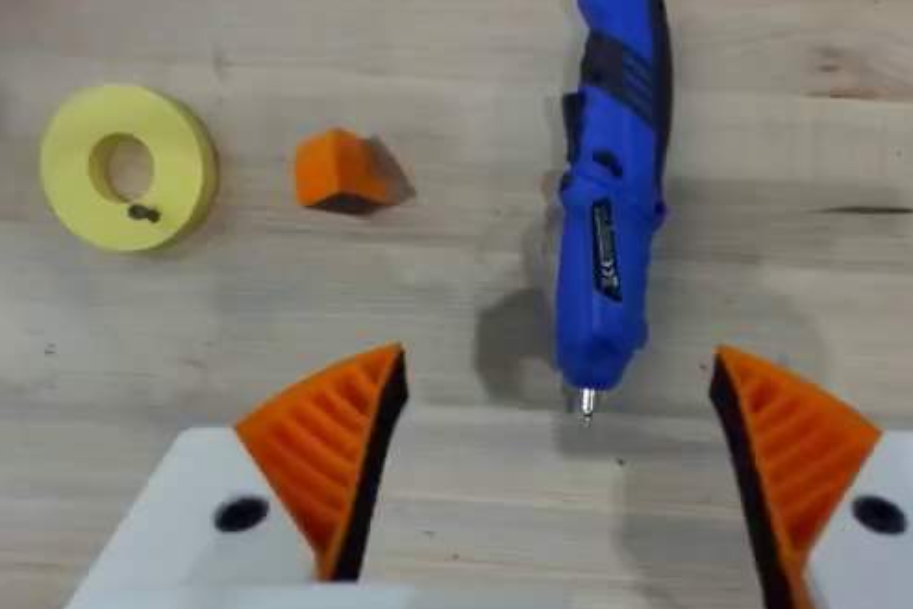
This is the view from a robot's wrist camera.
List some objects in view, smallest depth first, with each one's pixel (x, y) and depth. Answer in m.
orange block: [336, 171]; 0.299 m
yellow tape roll: [78, 139]; 0.362 m

